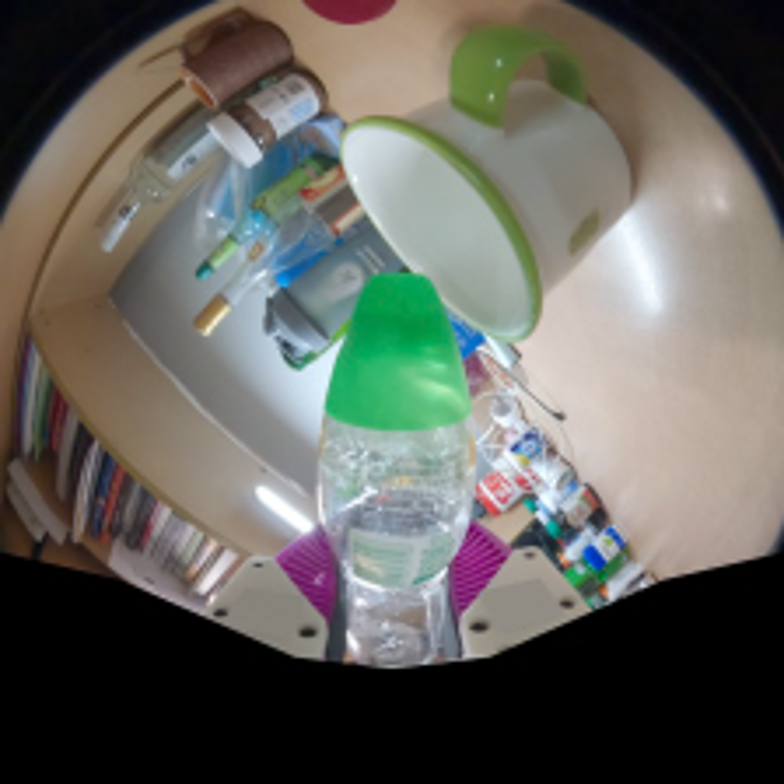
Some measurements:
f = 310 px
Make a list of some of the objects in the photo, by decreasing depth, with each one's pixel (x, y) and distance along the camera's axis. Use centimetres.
book: [225, 558]; 36.9 cm
book: [162, 512]; 33.7 cm

